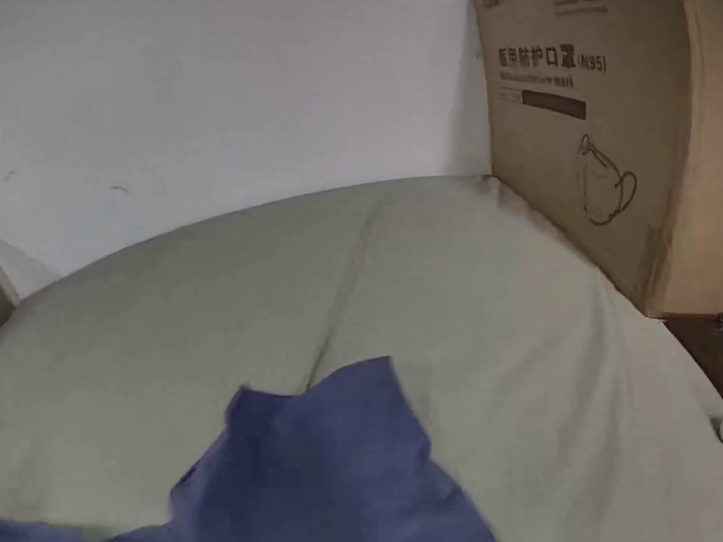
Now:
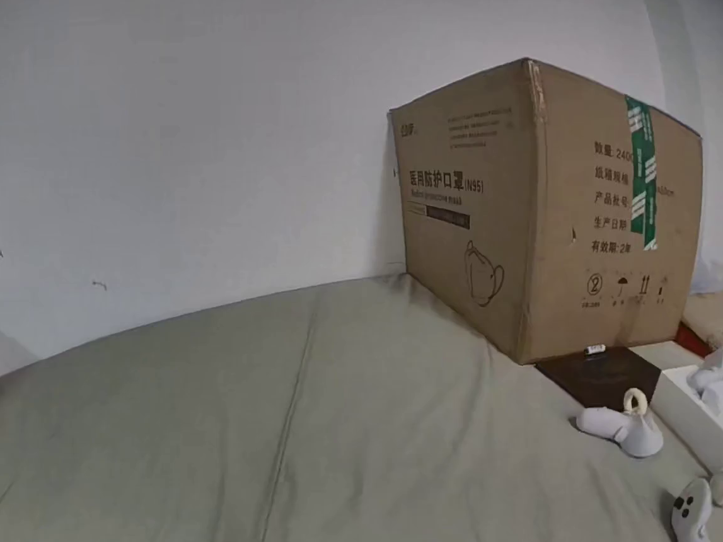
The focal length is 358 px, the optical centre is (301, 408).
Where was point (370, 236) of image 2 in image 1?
[449, 127]
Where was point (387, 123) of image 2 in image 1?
out of view
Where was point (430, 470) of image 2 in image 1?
[521, 483]
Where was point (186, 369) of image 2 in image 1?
[202, 283]
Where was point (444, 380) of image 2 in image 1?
[550, 324]
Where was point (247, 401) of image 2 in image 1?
[263, 330]
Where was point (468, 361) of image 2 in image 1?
[582, 300]
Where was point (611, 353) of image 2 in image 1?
out of view
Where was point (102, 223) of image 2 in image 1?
[117, 121]
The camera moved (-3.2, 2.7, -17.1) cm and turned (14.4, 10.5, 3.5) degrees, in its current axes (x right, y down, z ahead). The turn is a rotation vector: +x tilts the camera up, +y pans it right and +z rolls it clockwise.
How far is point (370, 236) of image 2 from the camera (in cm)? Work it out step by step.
Same point in image 1: (449, 127)
Lens distortion: too large to triangulate
Depth by eye: about 96.2 cm
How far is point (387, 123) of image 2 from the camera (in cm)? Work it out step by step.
Same point in image 1: out of view, so can't triangulate
Depth by eye: about 76.8 cm
